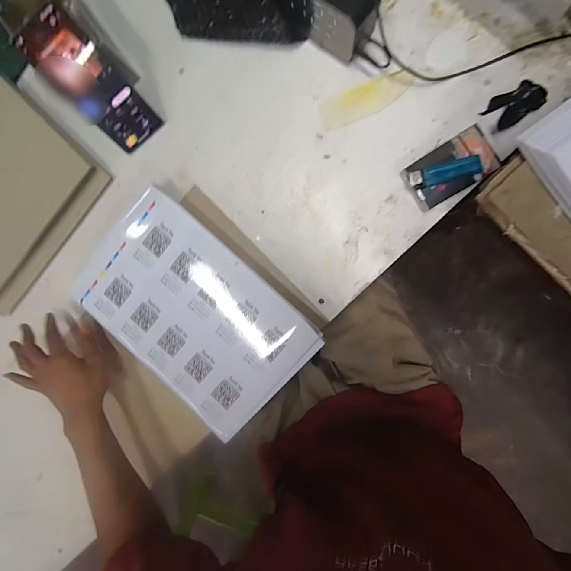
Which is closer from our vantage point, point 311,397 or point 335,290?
point 335,290

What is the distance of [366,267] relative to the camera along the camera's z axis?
1.391 ft

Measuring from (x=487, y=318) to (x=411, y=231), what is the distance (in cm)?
82.9

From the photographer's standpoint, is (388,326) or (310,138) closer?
(310,138)

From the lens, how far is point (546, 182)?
0.990ft

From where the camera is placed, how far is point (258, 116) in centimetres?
42.0

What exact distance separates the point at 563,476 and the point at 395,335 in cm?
102.5

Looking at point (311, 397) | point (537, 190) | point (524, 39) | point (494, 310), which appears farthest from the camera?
point (494, 310)

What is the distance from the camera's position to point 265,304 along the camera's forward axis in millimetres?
414

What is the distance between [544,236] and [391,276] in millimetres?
777

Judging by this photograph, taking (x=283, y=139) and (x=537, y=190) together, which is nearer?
(x=537, y=190)

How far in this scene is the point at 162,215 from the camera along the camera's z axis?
42.1 cm

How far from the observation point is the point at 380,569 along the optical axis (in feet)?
0.797

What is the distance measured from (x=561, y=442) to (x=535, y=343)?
1.067ft

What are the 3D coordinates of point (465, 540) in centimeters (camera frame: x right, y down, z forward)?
(14.7, 21.0, 26.0)

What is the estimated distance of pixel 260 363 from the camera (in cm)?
42.7

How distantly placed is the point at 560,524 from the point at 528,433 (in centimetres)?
26.0

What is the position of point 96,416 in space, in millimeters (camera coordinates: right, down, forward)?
(-268, 183, 420)

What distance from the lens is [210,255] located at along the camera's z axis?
0.419 metres

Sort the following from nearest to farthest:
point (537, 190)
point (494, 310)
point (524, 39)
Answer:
point (537, 190), point (524, 39), point (494, 310)

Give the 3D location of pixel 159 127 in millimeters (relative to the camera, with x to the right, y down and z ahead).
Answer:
(-186, -231, 437)

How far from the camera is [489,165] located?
1.221 feet

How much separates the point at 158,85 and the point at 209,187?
16.4 cm
